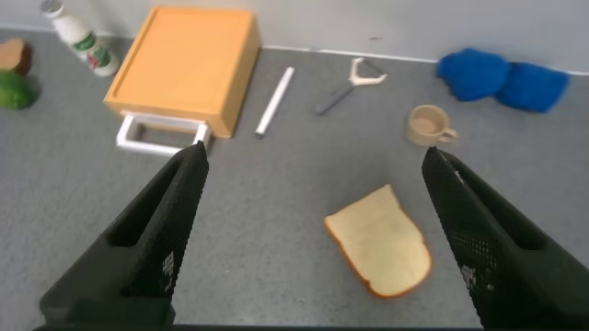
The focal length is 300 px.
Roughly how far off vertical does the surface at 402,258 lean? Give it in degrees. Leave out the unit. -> 89
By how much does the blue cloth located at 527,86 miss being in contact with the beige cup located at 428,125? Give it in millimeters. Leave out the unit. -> 96
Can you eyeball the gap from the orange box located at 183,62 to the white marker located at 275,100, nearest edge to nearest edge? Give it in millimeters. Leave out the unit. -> 35
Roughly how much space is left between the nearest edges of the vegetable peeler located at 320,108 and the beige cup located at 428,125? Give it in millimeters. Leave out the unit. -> 87
